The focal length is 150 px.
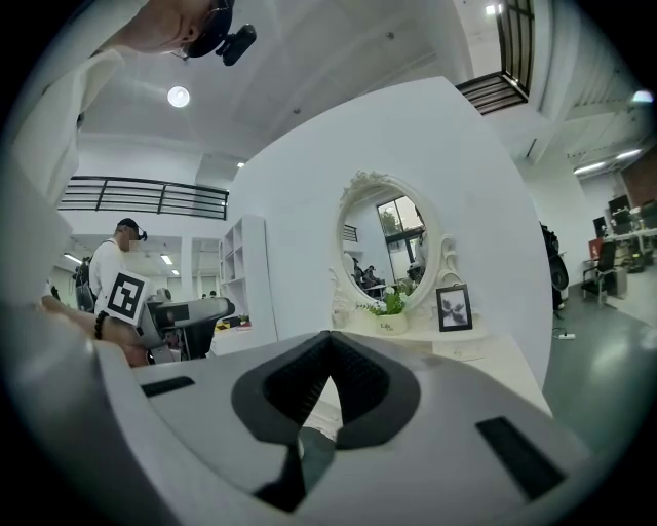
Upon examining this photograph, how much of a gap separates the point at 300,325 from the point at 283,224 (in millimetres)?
865

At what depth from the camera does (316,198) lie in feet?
3.426

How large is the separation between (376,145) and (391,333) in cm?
92.9

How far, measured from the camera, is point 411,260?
2.118 ft

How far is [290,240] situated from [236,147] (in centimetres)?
500.0

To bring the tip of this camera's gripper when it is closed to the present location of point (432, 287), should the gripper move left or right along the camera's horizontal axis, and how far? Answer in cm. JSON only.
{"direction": "right", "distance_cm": 40.6}

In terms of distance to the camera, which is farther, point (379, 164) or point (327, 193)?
point (327, 193)

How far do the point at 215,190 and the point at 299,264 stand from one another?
3897 millimetres

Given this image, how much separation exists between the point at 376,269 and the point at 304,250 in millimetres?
569

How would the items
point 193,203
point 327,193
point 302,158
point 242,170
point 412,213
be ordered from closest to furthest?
point 412,213 < point 327,193 < point 302,158 < point 242,170 < point 193,203

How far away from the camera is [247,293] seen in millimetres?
1352

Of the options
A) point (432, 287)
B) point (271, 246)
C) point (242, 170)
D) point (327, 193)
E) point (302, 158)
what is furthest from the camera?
point (242, 170)

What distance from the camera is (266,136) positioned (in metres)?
4.379

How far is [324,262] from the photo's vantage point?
97.6 cm

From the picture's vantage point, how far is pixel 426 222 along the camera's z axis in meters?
0.564

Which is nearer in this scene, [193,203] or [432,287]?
[432,287]

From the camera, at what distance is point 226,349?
41.81 inches

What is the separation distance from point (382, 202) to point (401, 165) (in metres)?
0.204

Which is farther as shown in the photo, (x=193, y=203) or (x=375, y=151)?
(x=193, y=203)

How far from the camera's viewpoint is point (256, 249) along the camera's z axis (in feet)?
4.956

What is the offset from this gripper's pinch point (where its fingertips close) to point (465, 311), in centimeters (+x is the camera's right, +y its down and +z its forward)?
(46.7, 13.3, 31.2)

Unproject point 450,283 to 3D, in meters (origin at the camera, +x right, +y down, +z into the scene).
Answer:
(0.451, 0.096, 0.502)

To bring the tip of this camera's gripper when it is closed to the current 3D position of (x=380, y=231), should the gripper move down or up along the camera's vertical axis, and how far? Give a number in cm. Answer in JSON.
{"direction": "up", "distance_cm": 18.4}

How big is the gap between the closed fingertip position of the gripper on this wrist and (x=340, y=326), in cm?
71.7

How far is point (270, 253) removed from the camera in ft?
4.940

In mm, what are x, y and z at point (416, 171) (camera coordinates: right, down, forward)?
(384, -393, 598)

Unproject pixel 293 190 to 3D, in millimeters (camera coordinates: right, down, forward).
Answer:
(-329, -578, 1251)
